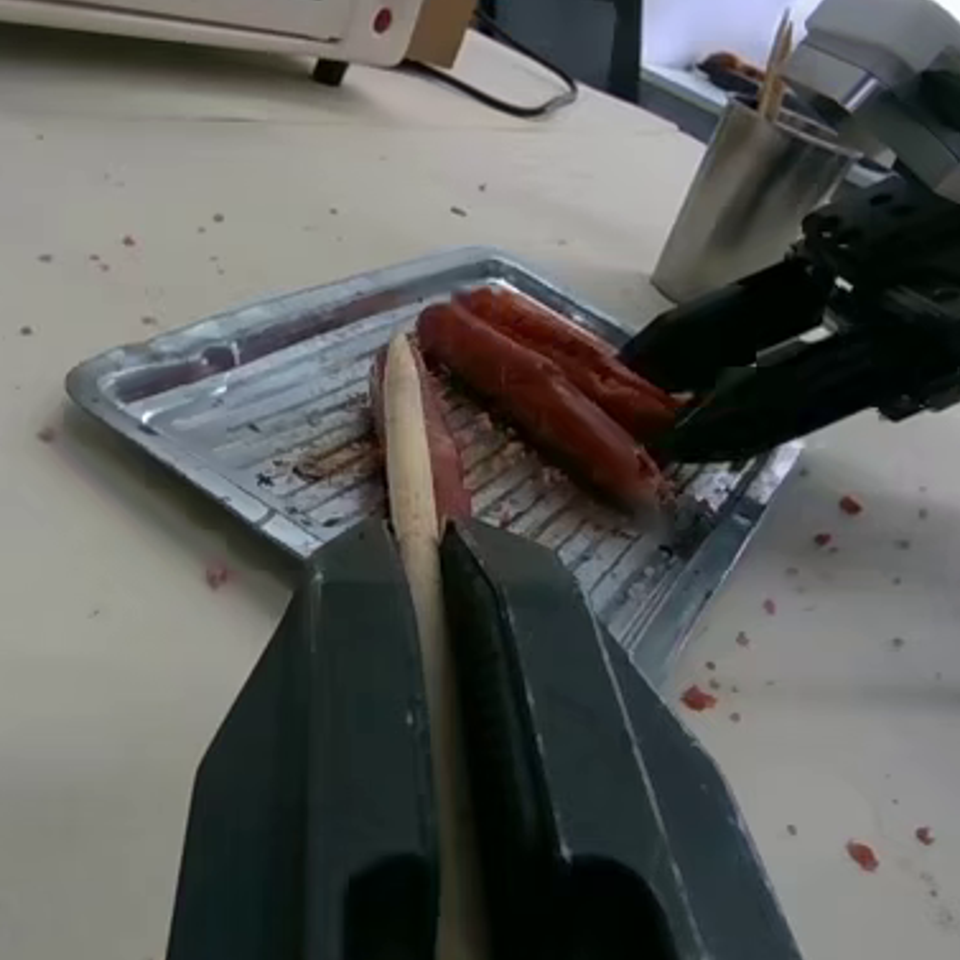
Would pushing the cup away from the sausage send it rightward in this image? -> yes
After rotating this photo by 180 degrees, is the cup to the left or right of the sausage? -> left
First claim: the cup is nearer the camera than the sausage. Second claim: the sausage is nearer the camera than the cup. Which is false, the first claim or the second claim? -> the first claim
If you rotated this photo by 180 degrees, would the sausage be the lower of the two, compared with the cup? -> no
